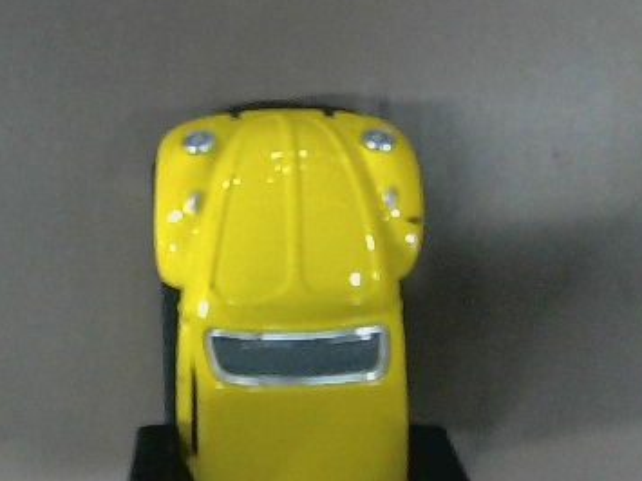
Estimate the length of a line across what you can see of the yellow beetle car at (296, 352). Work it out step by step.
Physical size ≈ 3.9 cm
Edges: (174, 352), (404, 352)
Apparent size = 404 - 174 = 230 px
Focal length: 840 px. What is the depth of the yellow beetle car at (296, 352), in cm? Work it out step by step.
Depth = focal length · physical size / apparent size = 840 · 3.9 / 230 = 14.2 cm
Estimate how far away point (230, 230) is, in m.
0.140
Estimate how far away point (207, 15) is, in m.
0.166
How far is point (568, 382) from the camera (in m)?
0.179
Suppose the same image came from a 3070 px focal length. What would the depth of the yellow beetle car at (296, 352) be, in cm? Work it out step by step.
Depth = focal length · physical size / apparent size = 3070 · 3.9 / 230 = 52.1 cm
